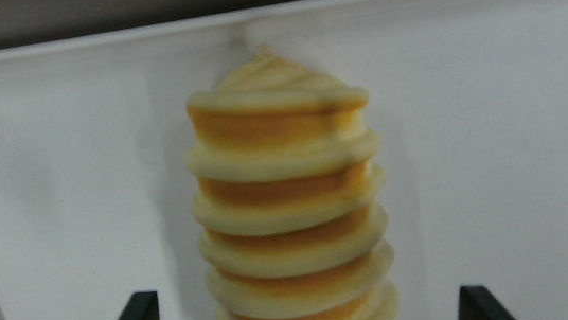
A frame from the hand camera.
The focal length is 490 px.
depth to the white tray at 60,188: 7.3 inches.
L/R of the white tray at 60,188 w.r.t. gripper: Left.
